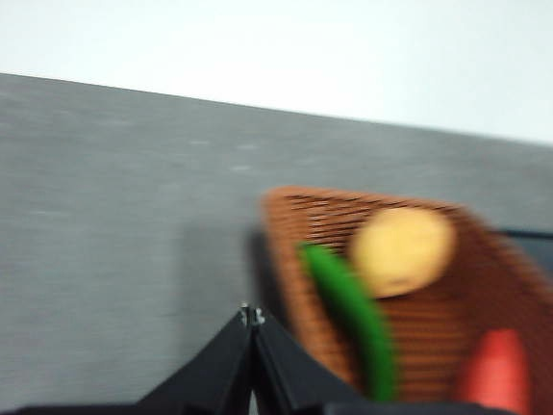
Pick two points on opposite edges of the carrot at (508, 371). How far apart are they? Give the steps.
Real size ≈ 4.1 cm
Opposite edges: (471, 359), (529, 378)
Size in the image = √((529 - 471)² + (378 - 359)²) = 61 px
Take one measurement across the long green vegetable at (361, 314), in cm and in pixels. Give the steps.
Real size ≈ 2.9 cm
Opposite edges: (339, 326), (377, 306)
Size in the image = √((377 - 339)² + (326 - 306)²) = 43 px
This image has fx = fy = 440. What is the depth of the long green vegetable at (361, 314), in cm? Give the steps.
Depth = focal length × real size / size in the image = 440 × 2.9 / 43 = 29.7 cm
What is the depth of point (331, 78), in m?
0.75
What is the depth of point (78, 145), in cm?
49.9
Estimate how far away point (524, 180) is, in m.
0.68
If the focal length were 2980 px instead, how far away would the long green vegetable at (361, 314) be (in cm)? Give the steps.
Depth = focal length × real size / size in the image = 2980 × 2.9 / 43 = 201.0 cm
